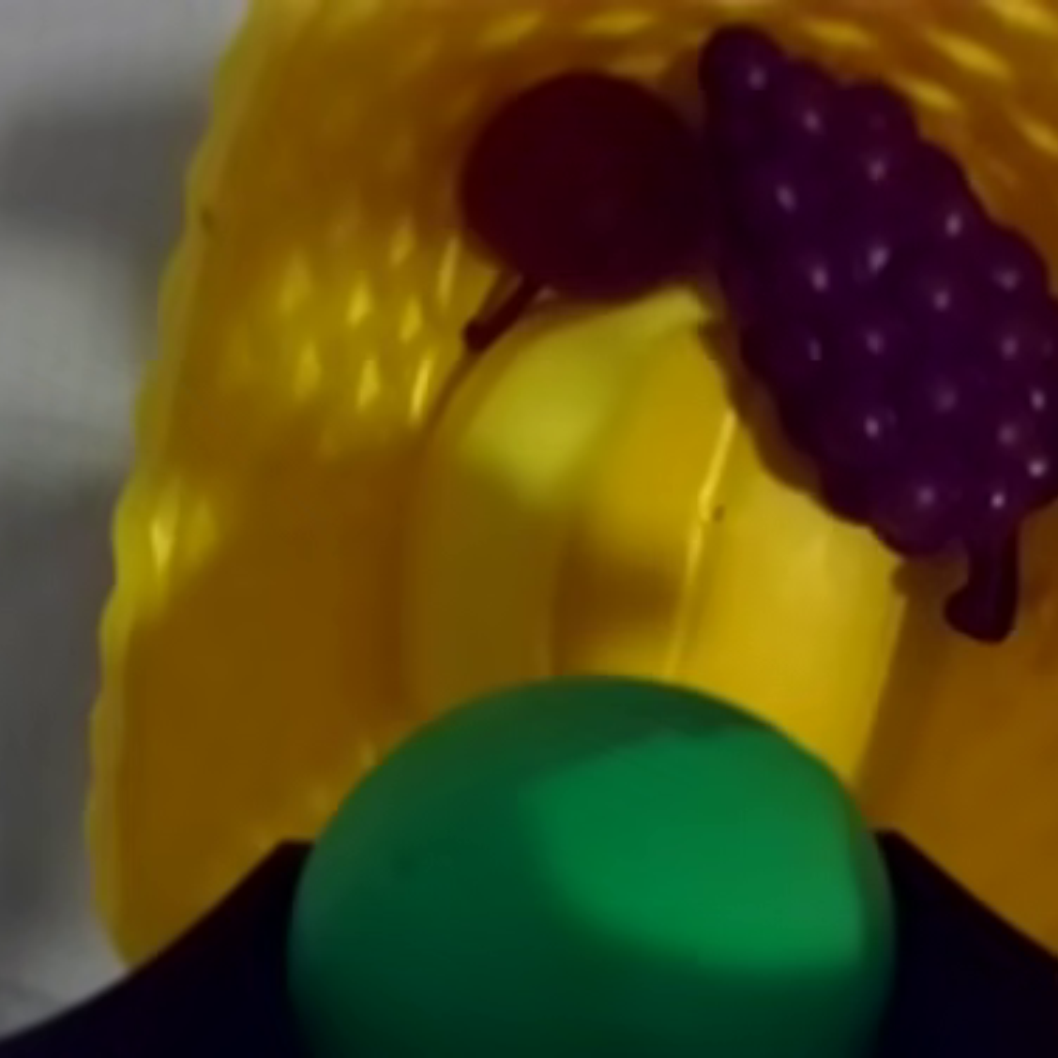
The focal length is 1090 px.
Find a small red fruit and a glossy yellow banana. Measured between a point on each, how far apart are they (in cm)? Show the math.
Small red fruit: at (575, 175), depth ≈ 21.4 cm
Glossy yellow banana: at (603, 507), depth ≈ 23.4 cm
Gap in the image plane ≈ 6.8 cm
Depth gap = 23.4 − 21.4 = 2.0 cm
Straight-line distance = √(gap in the image plane² + depth gap²) = √(6.8² + 2.0²) = 7.1 cm
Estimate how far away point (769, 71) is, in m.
0.201
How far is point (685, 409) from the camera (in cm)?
22.9
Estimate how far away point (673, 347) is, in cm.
22.8
